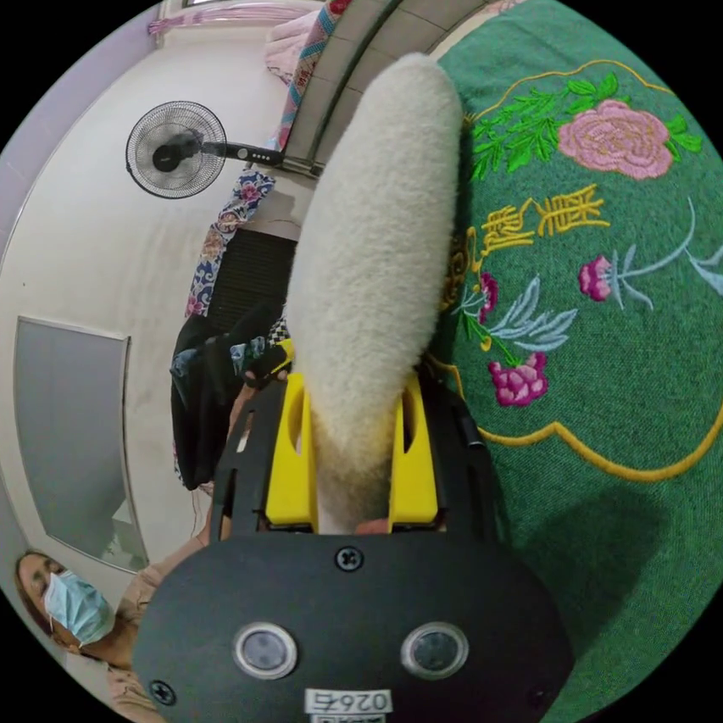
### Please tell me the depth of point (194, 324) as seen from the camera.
0.644m

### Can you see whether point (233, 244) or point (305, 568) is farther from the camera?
point (233, 244)

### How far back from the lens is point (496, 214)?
0.115m

